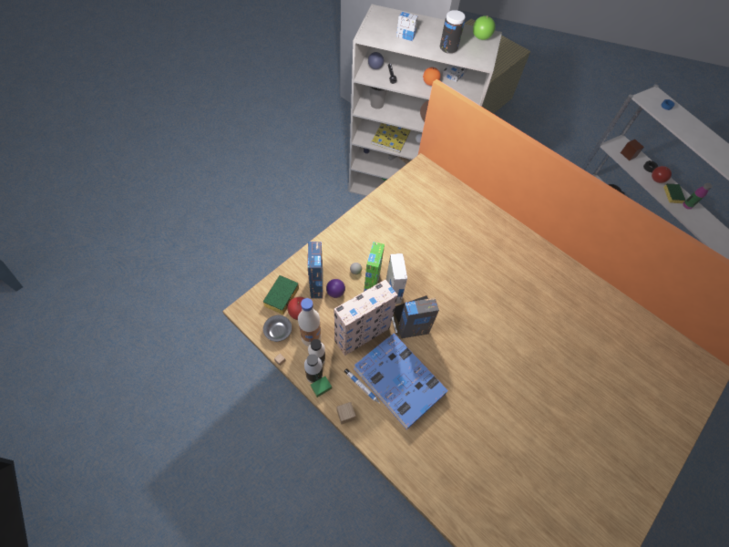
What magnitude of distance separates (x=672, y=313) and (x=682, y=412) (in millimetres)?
300

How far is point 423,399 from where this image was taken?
4.215 ft

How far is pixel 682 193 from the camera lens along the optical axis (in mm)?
2173

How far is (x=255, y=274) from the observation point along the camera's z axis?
87.28 inches

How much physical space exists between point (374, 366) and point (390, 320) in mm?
142

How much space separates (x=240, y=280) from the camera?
2198 mm

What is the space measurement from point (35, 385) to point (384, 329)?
1.530m

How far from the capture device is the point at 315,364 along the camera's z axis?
122.1 cm

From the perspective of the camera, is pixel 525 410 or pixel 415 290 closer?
pixel 525 410

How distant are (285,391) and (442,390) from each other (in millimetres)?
862

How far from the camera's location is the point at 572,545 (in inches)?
45.41

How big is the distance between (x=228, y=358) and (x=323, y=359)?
0.826m

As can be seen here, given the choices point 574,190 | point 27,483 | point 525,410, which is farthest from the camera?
point 27,483

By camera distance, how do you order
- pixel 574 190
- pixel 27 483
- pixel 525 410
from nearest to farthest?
pixel 525 410 < pixel 574 190 < pixel 27 483

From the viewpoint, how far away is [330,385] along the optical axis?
1.302m

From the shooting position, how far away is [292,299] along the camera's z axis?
139.6 cm

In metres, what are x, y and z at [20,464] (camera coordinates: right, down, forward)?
(-1.306, 0.725, 1.753)

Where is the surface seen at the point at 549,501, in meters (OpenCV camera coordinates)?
(0.483, 0.594, 1.201)

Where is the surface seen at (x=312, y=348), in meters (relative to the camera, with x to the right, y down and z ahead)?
(-0.143, 0.206, 1.263)

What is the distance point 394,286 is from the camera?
4.477ft

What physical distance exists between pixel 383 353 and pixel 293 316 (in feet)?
0.945

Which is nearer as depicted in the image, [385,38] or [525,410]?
[525,410]

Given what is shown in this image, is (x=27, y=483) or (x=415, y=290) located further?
(x=27, y=483)
